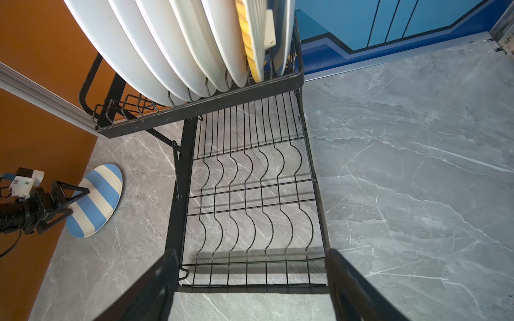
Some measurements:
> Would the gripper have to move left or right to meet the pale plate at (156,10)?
For the pale plate at (156,10), it's left.
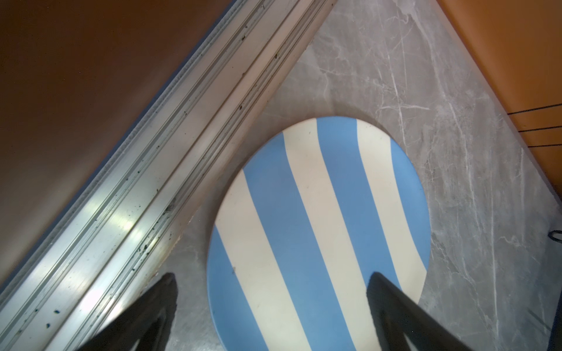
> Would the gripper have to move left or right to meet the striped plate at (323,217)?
For the striped plate at (323,217), it's right.
